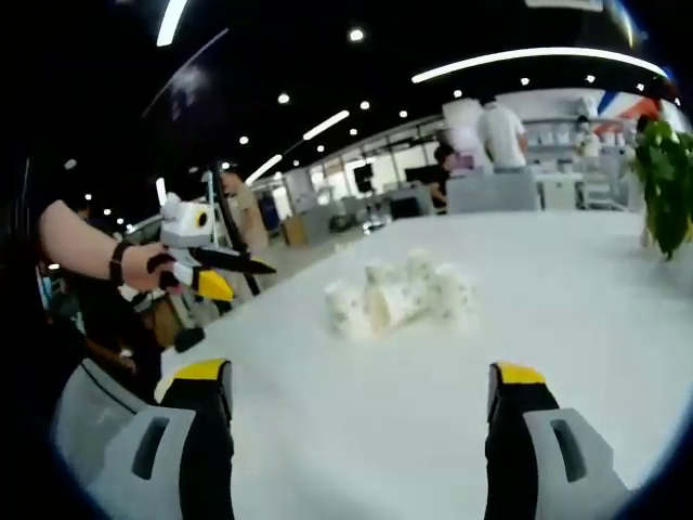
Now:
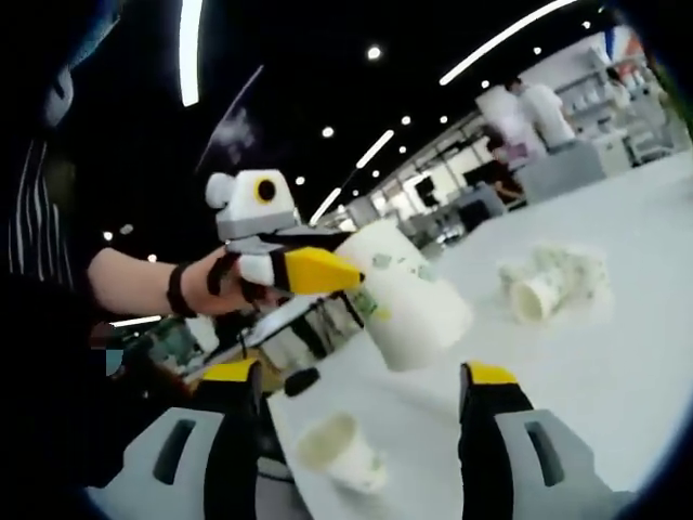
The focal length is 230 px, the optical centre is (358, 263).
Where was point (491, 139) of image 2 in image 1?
[441, 144]
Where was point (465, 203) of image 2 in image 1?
[399, 196]
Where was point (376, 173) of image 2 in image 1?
[320, 148]
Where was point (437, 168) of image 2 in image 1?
[383, 157]
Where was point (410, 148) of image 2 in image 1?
[361, 133]
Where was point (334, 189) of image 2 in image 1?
[275, 154]
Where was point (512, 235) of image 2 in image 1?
[416, 239]
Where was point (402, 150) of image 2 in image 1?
[352, 132]
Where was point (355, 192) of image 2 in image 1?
[296, 162]
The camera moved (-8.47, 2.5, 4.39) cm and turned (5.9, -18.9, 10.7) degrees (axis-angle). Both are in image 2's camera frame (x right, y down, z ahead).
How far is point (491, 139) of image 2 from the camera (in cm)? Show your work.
In image 1: (441, 144)
Lens distortion: too large to triangulate
Estimated depth ≈ 227.4 cm
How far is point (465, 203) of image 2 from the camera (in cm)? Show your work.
In image 1: (399, 196)
Lens distortion: too large to triangulate
Estimated depth ≈ 411.2 cm
